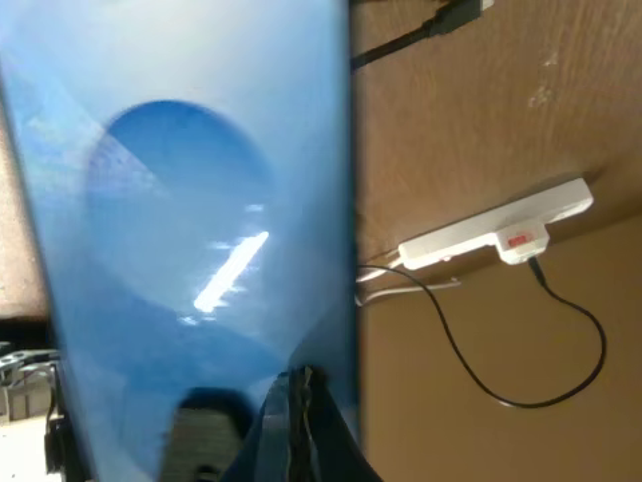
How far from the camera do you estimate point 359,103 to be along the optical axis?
0.744 ft

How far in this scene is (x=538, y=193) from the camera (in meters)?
0.47

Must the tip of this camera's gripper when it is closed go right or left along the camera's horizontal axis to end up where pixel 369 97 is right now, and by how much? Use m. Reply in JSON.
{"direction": "right", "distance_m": 0.030}

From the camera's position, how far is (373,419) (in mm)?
863

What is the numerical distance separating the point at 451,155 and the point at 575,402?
2.123ft

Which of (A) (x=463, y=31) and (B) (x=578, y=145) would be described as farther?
(B) (x=578, y=145)

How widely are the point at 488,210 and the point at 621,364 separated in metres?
0.48

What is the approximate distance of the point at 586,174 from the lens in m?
0.46

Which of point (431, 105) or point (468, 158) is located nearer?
point (431, 105)

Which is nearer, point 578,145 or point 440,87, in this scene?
point 440,87

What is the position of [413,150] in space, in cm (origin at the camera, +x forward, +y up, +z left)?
(29.5, 6.1, -6.2)

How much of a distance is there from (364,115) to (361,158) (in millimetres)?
49

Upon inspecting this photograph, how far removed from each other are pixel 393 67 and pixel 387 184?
134 millimetres

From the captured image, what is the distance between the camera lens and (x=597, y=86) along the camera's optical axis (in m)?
0.28

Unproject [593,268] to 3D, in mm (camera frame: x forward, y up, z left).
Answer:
(817, -51, -502)

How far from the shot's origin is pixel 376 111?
23.8 centimetres

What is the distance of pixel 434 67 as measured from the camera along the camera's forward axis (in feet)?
0.71

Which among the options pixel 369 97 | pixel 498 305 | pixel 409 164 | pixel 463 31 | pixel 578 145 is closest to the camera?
pixel 463 31

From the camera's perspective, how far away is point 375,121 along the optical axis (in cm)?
24.7

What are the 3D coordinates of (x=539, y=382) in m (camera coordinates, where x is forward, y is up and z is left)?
(0.784, -0.252, -0.389)

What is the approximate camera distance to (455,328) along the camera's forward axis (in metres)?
0.87

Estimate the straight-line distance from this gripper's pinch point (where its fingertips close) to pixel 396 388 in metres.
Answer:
0.83

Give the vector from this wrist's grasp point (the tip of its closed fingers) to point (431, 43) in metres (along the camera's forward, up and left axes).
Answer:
(0.105, 0.124, -0.055)

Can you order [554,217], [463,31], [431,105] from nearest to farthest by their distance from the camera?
[463,31]
[431,105]
[554,217]

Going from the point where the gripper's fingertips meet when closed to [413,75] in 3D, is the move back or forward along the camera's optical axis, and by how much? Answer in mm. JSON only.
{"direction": "forward", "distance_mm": 123}

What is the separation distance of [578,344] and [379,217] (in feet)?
1.94

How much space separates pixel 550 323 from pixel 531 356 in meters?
0.07
